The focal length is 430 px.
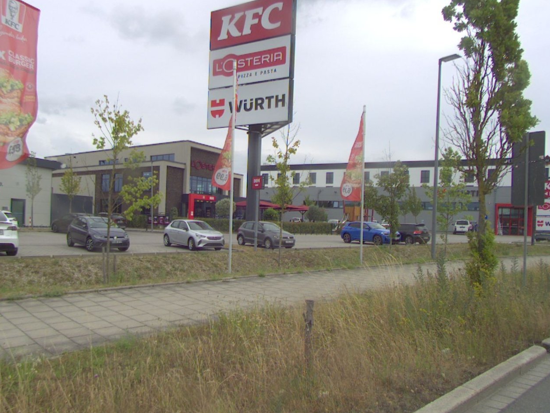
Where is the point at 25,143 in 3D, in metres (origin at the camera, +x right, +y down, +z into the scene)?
(-6.01, -1.47, 9.80)

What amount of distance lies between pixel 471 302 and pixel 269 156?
36.6ft

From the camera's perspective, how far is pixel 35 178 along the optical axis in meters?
35.4

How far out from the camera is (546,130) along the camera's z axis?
9907mm

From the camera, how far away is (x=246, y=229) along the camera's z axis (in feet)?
82.9

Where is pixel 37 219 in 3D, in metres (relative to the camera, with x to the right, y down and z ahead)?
(-20.74, 1.03, 35.50)

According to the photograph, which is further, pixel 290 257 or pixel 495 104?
pixel 290 257

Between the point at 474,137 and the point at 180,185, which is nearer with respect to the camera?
the point at 474,137

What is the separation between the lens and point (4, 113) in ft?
30.5

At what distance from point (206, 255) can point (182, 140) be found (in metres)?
31.5

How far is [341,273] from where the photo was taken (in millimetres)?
11422

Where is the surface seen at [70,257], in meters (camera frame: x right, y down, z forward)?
(-7.36, 1.77, 14.76)

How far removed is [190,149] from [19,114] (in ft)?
128

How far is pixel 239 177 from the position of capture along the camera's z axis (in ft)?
188

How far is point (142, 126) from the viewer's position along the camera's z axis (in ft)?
41.6

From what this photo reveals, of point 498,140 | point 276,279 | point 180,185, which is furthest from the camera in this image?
point 180,185

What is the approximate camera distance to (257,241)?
2446cm

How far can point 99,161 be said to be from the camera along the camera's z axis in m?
55.9

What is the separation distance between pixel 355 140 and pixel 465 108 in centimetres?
1262

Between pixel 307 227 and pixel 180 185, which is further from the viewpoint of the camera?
pixel 180 185

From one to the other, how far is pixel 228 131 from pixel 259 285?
7877mm

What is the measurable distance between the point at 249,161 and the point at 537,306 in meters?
32.9

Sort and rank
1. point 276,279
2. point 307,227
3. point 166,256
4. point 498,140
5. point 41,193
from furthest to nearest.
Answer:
point 307,227 → point 41,193 → point 166,256 → point 276,279 → point 498,140
